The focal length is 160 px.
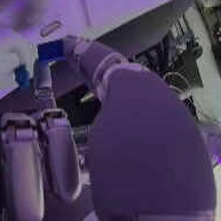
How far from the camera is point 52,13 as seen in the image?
0.393 feet

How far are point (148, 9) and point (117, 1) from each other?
0.325 feet

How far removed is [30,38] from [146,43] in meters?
0.427

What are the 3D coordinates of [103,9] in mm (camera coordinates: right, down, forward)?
(-5, -93, 164)

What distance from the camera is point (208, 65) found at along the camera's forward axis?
7.430ft

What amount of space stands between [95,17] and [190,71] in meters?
1.424

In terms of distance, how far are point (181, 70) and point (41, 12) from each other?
149.4 cm

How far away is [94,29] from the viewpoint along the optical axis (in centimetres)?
20.6

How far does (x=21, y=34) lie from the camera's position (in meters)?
0.119

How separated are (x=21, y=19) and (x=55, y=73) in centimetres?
22.2

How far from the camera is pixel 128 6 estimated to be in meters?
0.186

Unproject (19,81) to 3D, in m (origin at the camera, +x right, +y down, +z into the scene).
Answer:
(-0.129, -0.032, 0.191)

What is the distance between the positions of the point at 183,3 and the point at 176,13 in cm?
4.0

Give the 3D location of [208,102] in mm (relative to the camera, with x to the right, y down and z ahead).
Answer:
(1660, -85, 2352)

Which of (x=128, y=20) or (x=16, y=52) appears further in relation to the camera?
(x=128, y=20)

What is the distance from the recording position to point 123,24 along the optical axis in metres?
0.253

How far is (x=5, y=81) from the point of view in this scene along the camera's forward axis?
0.207 m

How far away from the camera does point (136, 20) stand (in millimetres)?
267

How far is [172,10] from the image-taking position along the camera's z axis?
0.313 meters
